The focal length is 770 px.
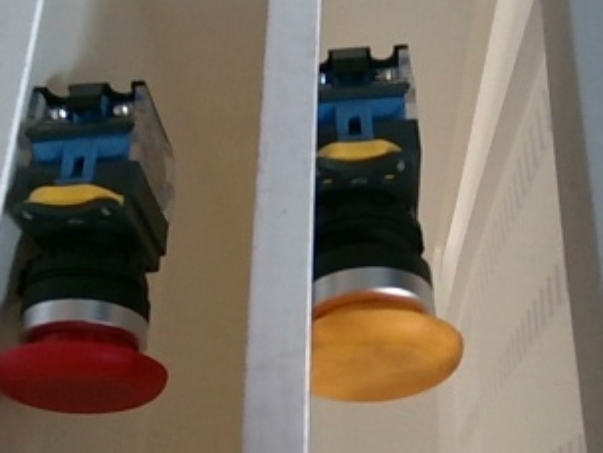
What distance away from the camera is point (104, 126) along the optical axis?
0.18 metres

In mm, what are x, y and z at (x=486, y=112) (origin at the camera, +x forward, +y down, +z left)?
(305, -45, -73)

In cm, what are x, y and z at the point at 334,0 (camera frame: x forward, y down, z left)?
(27.0, -7.7, -1.1)

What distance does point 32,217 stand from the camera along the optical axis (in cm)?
17.1

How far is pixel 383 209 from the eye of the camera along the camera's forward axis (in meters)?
0.17

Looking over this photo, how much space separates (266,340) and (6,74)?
8.8cm

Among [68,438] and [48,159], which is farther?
[68,438]

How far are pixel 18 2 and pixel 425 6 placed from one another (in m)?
0.14

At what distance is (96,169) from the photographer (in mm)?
179

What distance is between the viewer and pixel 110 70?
23.0 centimetres

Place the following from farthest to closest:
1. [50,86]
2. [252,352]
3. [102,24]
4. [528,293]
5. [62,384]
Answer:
[528,293] → [102,24] → [50,86] → [62,384] → [252,352]

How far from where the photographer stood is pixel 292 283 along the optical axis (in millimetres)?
147

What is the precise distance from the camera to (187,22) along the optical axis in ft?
0.87

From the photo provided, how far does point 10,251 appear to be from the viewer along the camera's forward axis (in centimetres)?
16.9

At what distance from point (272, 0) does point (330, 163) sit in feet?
0.13

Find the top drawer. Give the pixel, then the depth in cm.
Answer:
(280, 291), 14.7 cm

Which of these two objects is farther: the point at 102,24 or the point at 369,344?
the point at 102,24

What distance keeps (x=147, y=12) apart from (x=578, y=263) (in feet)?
0.56

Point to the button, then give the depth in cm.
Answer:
[377, 299], 15.5 cm
